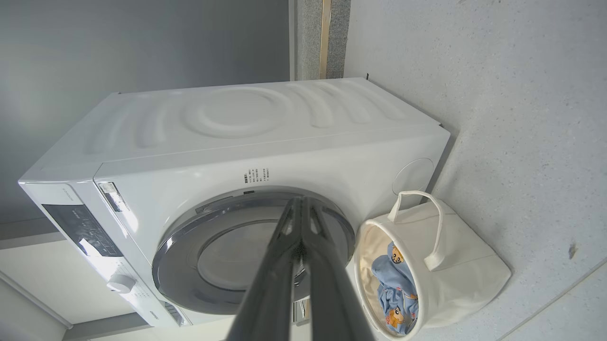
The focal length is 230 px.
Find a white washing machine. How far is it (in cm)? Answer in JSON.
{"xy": [163, 185], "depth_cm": 42.6}
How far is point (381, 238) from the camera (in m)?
0.653
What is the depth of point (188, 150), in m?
0.442
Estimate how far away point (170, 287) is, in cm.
52.8
